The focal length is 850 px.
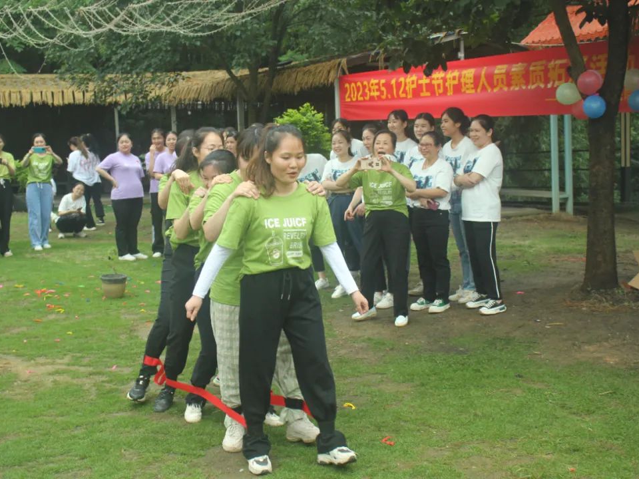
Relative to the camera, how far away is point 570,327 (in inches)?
293

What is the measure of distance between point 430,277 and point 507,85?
12.9 feet

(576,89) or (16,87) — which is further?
(16,87)

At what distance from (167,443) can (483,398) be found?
2106mm

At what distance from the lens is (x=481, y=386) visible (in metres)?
5.97

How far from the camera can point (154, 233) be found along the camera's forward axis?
502 inches

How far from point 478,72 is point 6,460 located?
347 inches

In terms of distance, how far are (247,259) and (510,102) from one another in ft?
24.9

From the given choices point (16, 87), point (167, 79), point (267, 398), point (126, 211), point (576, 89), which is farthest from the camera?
point (16, 87)

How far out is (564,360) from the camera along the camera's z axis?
21.5ft

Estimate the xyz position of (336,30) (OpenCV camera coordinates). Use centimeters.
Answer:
(33, -412, 1677)

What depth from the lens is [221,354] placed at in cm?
493

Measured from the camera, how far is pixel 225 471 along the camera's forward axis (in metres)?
4.64

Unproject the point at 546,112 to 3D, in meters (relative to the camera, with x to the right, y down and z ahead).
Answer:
(2.78, -1.56, 10.44)

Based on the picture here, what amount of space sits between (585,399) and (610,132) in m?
3.38

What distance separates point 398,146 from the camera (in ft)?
29.5

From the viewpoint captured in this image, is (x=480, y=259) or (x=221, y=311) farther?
(x=480, y=259)

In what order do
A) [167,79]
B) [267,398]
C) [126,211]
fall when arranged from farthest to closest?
[167,79] > [126,211] > [267,398]

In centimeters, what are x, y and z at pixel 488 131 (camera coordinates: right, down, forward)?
(159, -102, 803)

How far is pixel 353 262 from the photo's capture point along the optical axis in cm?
973

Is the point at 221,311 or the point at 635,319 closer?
the point at 221,311

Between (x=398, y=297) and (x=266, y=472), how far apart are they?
3.58 m

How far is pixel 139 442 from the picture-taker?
5.07m
